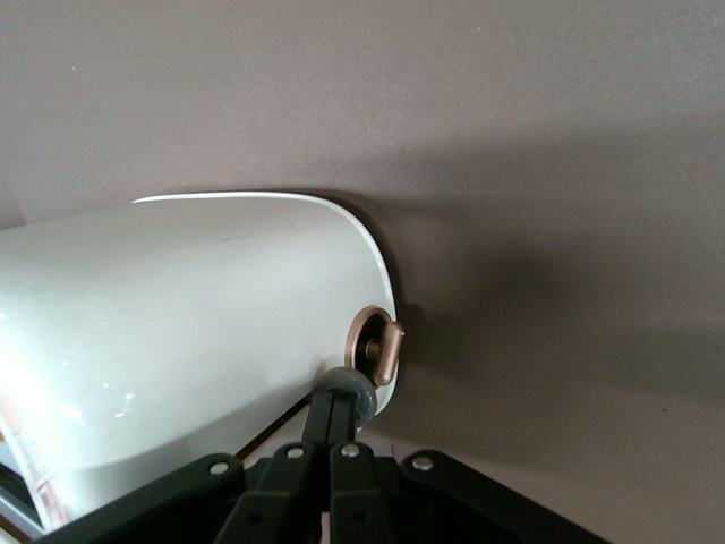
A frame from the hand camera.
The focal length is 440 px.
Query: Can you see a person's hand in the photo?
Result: No, there is no hand in view.
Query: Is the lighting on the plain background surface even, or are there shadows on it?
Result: There are soft shadows
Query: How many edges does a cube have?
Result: Twelve edges
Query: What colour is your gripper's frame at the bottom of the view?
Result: Black
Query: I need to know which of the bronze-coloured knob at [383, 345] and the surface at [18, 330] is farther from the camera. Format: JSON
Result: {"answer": "bronze-coloured knob at [383, 345]"}
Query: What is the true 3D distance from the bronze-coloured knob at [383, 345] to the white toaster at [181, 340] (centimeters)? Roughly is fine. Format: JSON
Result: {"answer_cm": 9}
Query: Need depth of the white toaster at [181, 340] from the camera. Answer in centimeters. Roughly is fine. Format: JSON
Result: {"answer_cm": 13}
